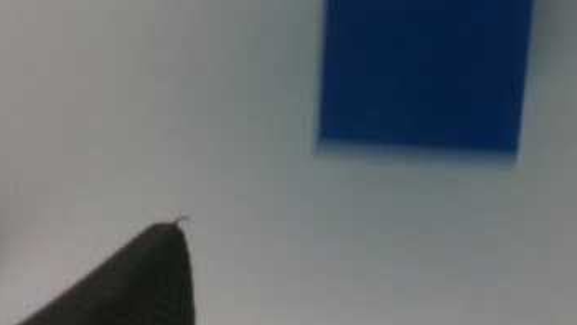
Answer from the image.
**Question:** L/R offset to the cube from the tips? Measure in centimetres. Format: JSON Count left as positive.
**Answer:** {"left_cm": -0.4}

**Question:** Up or down, and how much, to bring the fingers in line with the cube in the wrist camera picture? Measure in centimetres. Format: JSON Use signs: + is down.
**Answer:** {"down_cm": -1.8}

**Question:** Approach-axis distance from fingertips to the cube, please. Measure in centimetres. Format: JSON
**Answer:** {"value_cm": 6.2}

